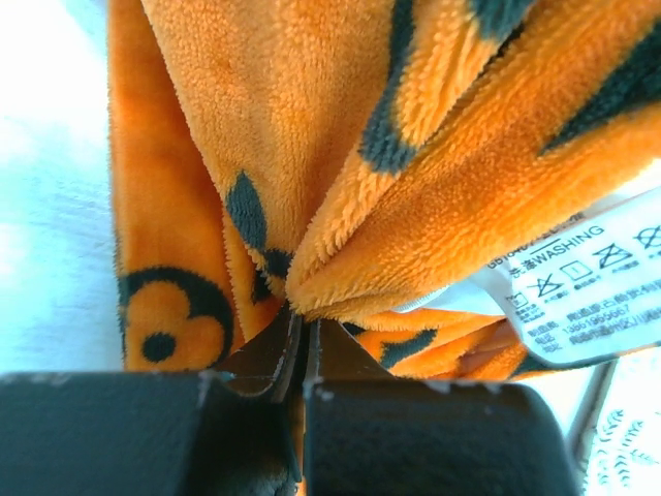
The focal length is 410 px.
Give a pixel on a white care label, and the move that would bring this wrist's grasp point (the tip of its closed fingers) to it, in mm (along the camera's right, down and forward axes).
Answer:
[577, 285], offset (82, -7, -25)

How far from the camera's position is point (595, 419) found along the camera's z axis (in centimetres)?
46.0

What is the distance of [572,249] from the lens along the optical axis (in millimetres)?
118

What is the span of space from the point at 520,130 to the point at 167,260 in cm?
11.3

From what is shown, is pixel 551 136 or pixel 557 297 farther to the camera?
pixel 557 297

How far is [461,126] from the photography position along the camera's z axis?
94mm

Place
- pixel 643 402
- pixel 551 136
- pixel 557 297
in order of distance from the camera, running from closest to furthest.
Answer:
pixel 551 136, pixel 557 297, pixel 643 402

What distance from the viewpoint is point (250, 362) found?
3.26 inches

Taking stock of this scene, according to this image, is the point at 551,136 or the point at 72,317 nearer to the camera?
the point at 551,136

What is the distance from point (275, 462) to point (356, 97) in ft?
0.269

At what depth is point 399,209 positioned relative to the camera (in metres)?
0.104

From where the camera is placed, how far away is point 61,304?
128 mm

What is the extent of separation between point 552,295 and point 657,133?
0.059 meters

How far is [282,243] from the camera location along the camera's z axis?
0.409 ft

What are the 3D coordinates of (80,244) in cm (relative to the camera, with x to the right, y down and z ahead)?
(-7.8, -0.3, 12.6)

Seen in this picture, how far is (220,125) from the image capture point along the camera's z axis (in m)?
0.112

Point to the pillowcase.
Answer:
(341,156)

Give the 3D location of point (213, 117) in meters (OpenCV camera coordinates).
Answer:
(-0.032, -0.037, 0.111)

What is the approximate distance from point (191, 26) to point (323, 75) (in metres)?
0.036
